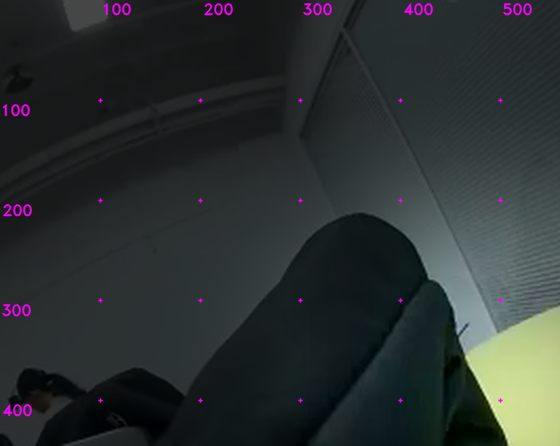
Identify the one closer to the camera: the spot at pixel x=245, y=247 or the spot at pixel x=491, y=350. The spot at pixel x=491, y=350
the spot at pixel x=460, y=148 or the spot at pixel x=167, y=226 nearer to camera The spot at pixel x=460, y=148
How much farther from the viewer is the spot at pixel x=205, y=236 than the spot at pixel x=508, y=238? Around 1.63 meters
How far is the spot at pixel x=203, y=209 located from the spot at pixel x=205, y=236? Around 0.23 meters
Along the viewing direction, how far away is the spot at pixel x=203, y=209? Around 2.77 meters
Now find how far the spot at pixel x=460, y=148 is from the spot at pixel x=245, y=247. Around 1.85 meters
